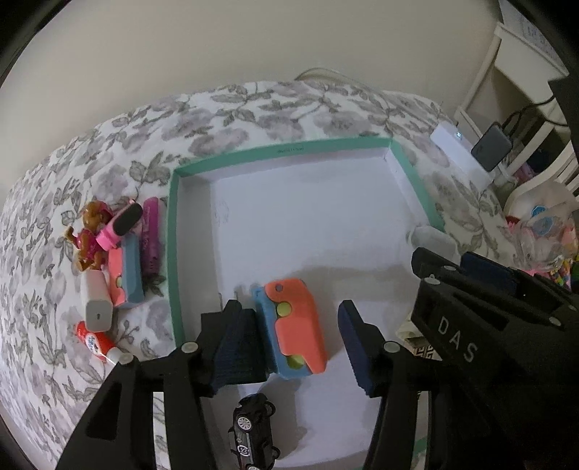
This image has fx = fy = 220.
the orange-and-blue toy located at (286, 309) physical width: 40 millimetres
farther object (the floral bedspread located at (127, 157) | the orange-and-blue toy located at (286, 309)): the floral bedspread
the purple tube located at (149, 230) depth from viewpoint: 180 millimetres
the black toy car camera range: 105 millimetres
